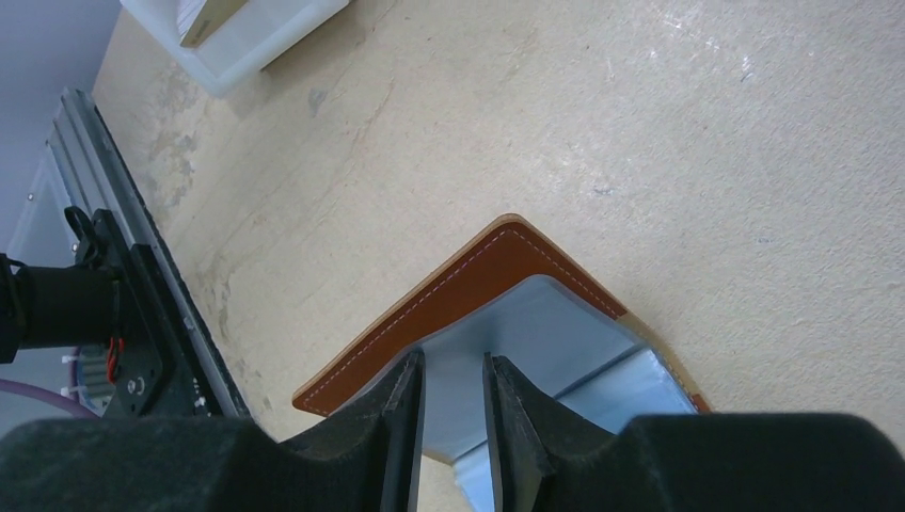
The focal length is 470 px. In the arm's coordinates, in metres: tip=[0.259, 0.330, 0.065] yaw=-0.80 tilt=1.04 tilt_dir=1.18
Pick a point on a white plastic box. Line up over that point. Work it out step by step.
White plastic box: at (268, 26)
Where the gripper would land: (455, 344)
Offset right in the image ≈ -0.136 m
Offset up in the image ≈ 0.164 m
Image right, in the arm's axes = (cos(yaw), sin(yaw)) = (cos(-0.80), sin(-0.80)) = (0.697, -0.717)
Image up, in the arm's axes = (-sin(yaw), cos(yaw)) = (0.717, 0.697)
Move = offset right · image right + offset up · image up = -0.136 · (0.697, -0.717) + 0.164 · (0.717, 0.697) = (0.023, 0.212) m
New position = tip + move = (0.259, 0.330) + (0.023, 0.212) = (0.282, 0.542) m
Distance to move = √(0.023² + 0.212²) = 0.213 m
Lined up already (within 0.02 m)? 0.213 ≥ 0.02, so no
